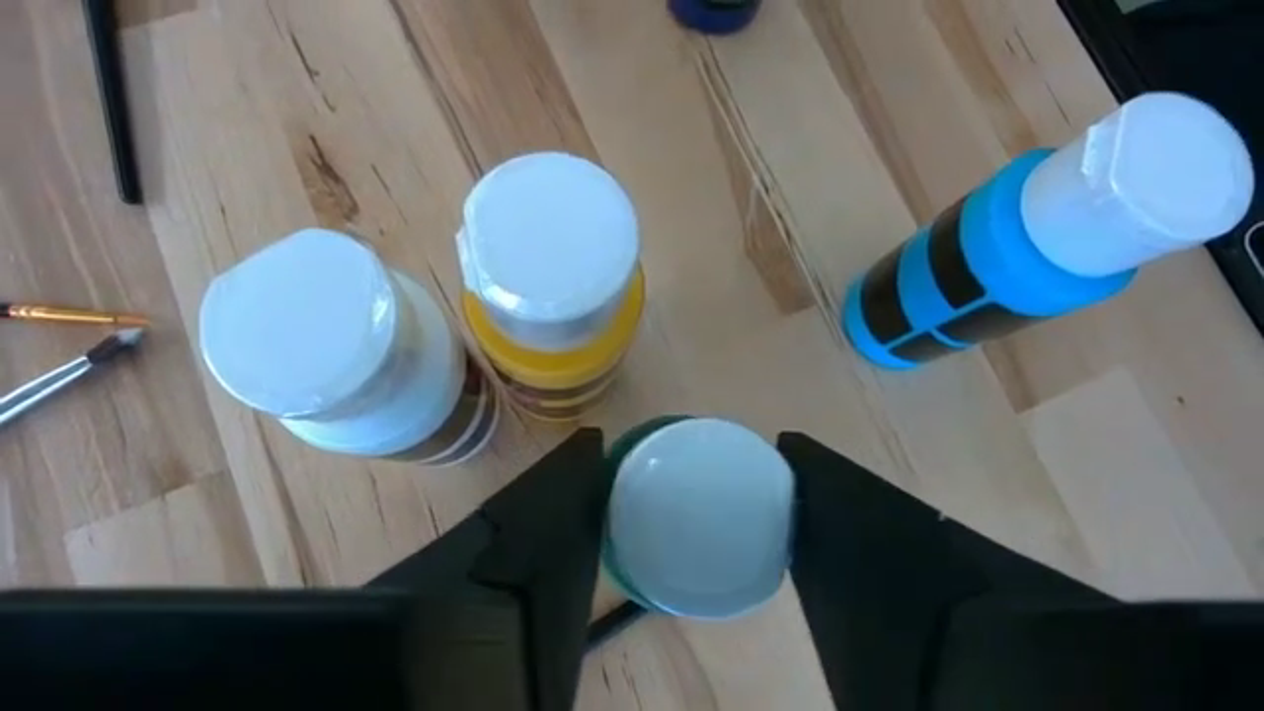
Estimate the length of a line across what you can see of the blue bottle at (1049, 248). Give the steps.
Real span ≈ 3.2 cm
Edges: (1008, 166), (1079, 307)
Span in the image = √((1079 - 1008)² + (307 - 166)²) = 158 px
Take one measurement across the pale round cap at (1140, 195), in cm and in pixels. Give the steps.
Real span ≈ 2.5 cm
Edges: (1102, 119), (1168, 251)
Span in the image = √((1168 - 1102)² + (251 - 119)²) = 148 px
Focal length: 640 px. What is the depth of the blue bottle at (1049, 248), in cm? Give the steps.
Distance = focal length × real span / span in the image = 640 × 3.2 / 158 = 13.0 cm
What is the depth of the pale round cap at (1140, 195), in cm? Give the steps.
Distance = focal length × real span / span in the image = 640 × 2.5 / 148 = 10.8 cm
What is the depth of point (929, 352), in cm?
17.7
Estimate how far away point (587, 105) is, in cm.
20.9
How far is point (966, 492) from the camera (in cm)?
19.4
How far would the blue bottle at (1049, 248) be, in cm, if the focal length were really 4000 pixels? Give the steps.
Distance = focal length × real span / span in the image = 4000 × 3.2 / 158 = 81.0 cm
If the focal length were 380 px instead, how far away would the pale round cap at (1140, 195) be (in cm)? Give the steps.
Distance = focal length × real span / span in the image = 380 × 2.5 / 148 = 6.4 cm
